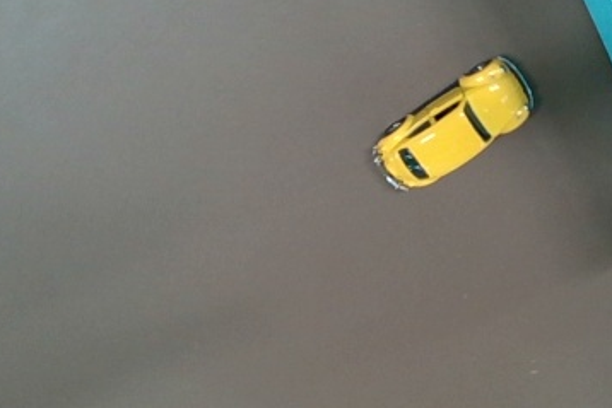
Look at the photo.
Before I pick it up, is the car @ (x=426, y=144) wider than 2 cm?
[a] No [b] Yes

b

